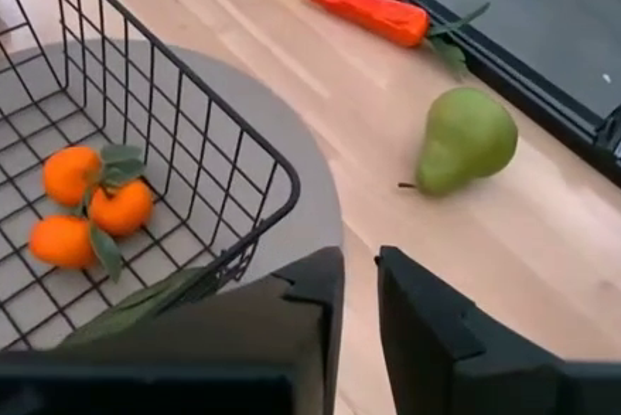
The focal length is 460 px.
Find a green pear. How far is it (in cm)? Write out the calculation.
Pixel: (468, 145)
Opposite edges: (461, 187), (479, 91)
Size in pixels = sqrt((479 - 461)^2 + (187 - 91)^2) = 98 px
Actual size ≈ 8.6 cm
Distance from the camera = focal length * actual size / size in pixels = 460 * 8.6 / 98 = 40.4 cm
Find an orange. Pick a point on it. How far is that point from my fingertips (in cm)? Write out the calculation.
Where the fingertips would meet: pixel (359, 265), depth ≈ 10.9 cm
Orange: pixel (120, 208), depth ≈ 32.9 cm
Forward = object depth - fingertip depth = 32.9 - 10.9 = 22.0 cm
Right of the fingertips ≈ -15.1 cm
Down from the fingertips ≈ -0.3 cm
Straight-line distance = sqrt(forward^2 + right^2 + down^2) = sqrt(22.0^2 + (-15.1)^2 + (-0.3)^2) = 26.7 cm
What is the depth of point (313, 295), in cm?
7.6
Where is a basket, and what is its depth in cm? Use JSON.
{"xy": [31, 95], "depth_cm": 40.2}
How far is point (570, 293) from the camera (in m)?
0.396
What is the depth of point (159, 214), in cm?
36.7
